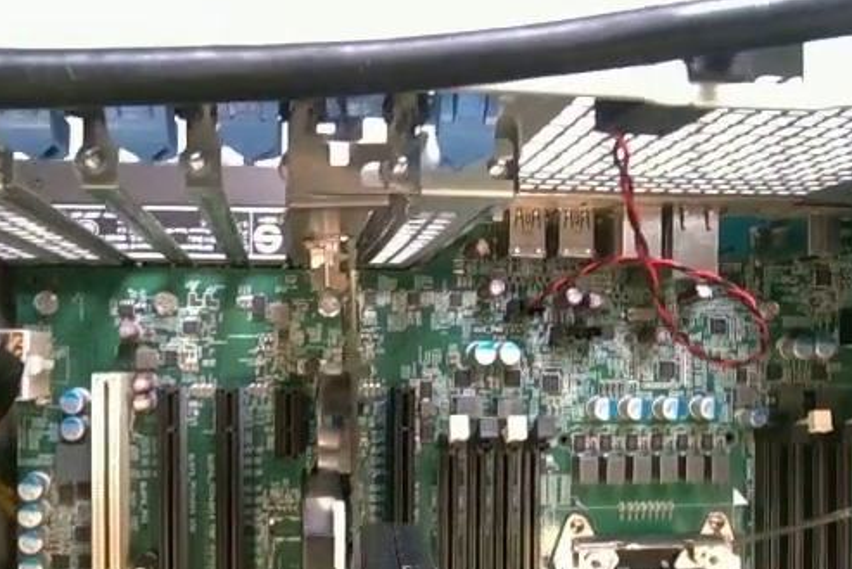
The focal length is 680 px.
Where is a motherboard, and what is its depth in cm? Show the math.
Position in the image: (565, 453)
Edge pixels: (19, 438), (828, 438)
Span in pixels = 828 - 19 = 809 px
Real span: about 29.4 cm
Distance from the camera = focal length * real span / span in pixels = 680 * 29.4 / 809 = 24.7 cm
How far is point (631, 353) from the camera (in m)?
0.256
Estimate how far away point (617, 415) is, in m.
0.255
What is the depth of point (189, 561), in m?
0.242
